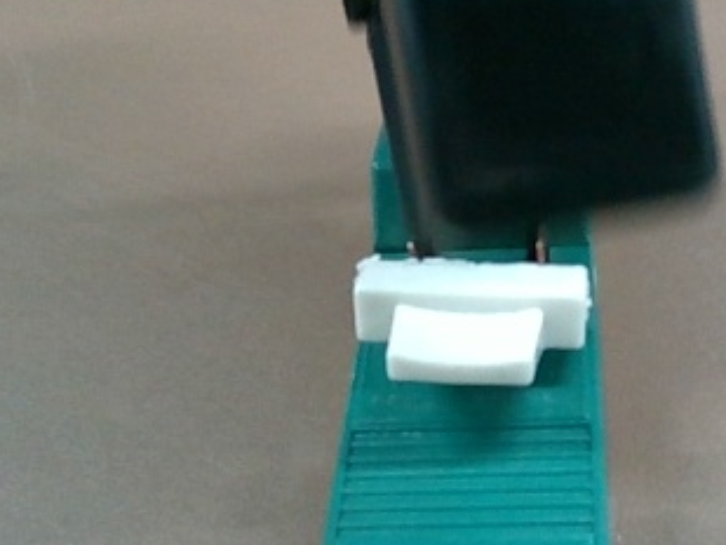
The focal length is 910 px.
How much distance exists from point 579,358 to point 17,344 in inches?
5.42

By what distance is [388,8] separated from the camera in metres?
0.098

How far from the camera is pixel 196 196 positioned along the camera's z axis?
25.7 cm

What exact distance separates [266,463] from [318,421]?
13mm

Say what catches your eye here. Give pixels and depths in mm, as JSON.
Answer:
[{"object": "white lever", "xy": [468, 325], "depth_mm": 143}, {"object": "load switch", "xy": [468, 482], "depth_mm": 138}]

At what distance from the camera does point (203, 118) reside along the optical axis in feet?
0.932

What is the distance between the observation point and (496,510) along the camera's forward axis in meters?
0.134

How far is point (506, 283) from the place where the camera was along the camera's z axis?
5.72 inches

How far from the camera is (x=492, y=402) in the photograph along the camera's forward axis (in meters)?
0.148

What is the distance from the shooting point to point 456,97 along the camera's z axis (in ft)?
0.313

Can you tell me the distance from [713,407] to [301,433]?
84 millimetres

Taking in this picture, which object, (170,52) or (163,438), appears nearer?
(163,438)

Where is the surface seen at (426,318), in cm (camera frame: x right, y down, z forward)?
(1.0, 0.7, 14.6)

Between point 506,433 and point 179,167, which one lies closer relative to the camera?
point 506,433

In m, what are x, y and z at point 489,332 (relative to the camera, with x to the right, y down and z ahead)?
(0.020, 0.009, 0.141)

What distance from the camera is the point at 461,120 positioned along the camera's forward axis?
9.5cm

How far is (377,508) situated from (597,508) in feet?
0.109

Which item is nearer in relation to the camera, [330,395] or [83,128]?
[330,395]
